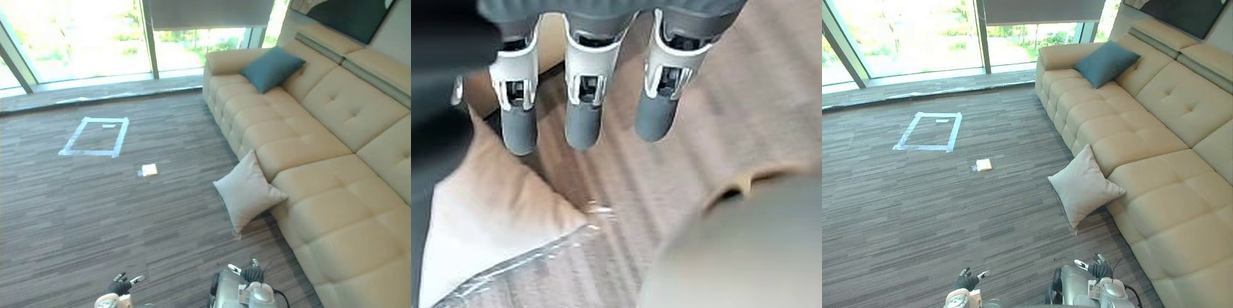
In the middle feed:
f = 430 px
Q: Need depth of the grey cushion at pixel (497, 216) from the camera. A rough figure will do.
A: 675 mm or so.
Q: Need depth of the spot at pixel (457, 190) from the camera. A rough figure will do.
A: 617 mm or so.
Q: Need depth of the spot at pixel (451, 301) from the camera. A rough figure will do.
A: 770 mm or so.
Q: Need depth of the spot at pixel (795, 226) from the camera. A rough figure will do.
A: 76 mm or so.
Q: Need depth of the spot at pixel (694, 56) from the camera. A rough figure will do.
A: 150 mm or so.
